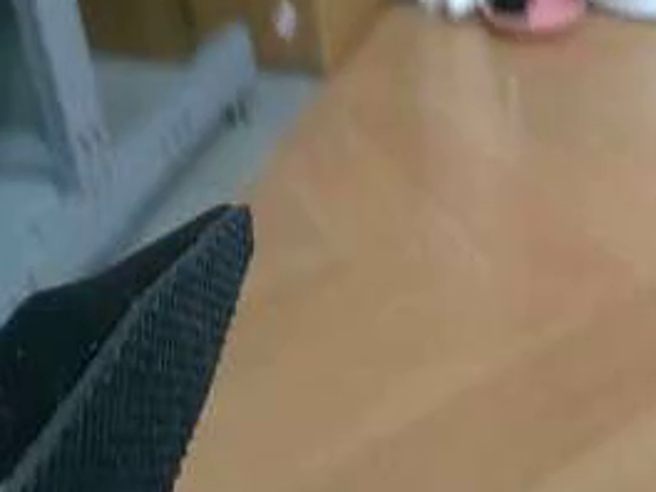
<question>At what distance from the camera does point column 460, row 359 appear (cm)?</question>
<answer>84.3 centimeters.</answer>
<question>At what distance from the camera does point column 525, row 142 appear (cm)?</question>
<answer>115.4 centimeters.</answer>
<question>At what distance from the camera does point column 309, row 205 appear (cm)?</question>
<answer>112.1 centimeters.</answer>
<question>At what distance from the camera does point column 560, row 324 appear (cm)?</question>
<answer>85.2 centimeters.</answer>
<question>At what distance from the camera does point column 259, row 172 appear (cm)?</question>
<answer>120.1 centimeters.</answer>
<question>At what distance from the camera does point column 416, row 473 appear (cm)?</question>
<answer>74.4 centimeters.</answer>
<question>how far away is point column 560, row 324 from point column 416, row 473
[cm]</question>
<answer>22.3 centimeters.</answer>
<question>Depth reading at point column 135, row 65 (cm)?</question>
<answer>150.8 centimeters.</answer>
